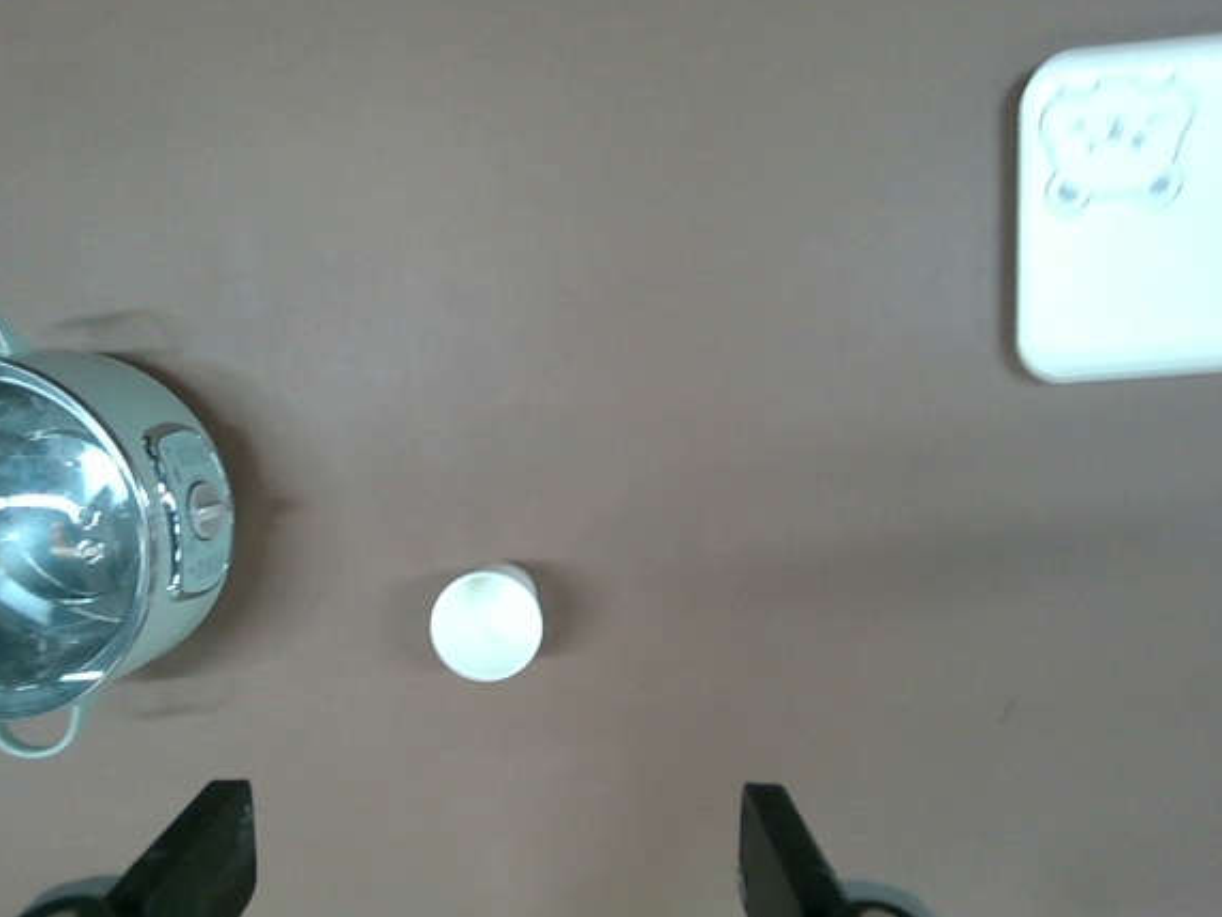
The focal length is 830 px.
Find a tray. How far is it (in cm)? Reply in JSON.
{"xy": [1120, 315], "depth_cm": 59.3}
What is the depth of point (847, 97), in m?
0.586
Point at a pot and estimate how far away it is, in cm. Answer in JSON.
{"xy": [182, 518], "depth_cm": 54.7}
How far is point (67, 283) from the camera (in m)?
0.635
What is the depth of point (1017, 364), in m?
0.607
